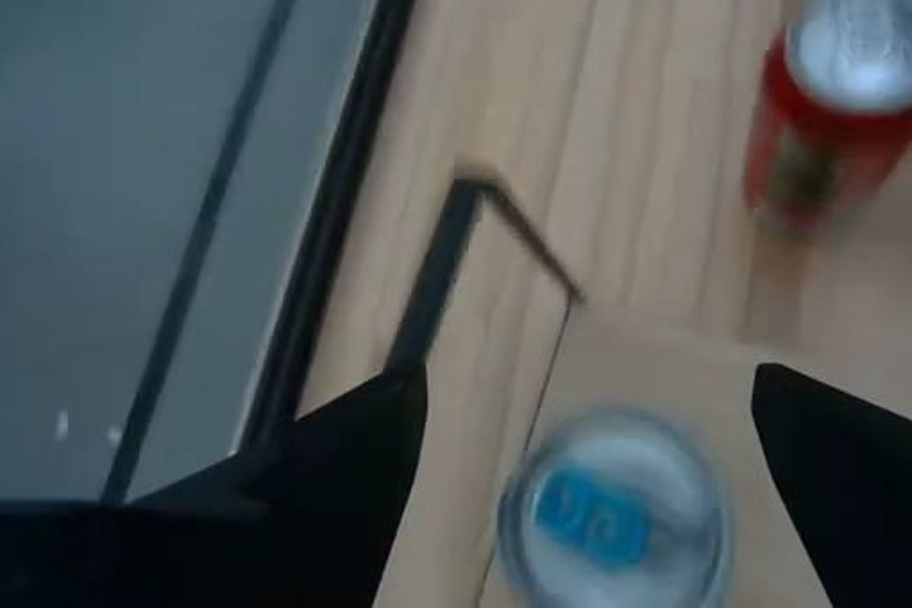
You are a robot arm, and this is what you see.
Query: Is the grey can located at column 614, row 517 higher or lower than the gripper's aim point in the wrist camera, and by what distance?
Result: 1.2 inches down
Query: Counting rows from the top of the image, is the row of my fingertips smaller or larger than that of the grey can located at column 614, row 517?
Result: smaller
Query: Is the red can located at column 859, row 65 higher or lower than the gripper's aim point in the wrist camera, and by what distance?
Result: 2.4 inches up
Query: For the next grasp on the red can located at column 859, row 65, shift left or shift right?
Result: right
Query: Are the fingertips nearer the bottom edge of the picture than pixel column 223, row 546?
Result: no
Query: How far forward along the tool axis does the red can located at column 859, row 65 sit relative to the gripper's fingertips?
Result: 4.6 inches
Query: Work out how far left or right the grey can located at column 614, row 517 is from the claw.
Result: 0.2 inches right
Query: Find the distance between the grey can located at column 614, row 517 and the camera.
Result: 4.8 inches
